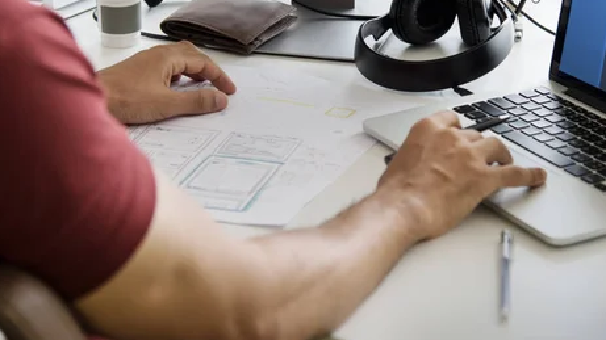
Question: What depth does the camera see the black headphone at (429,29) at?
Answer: roughly 5.4 feet

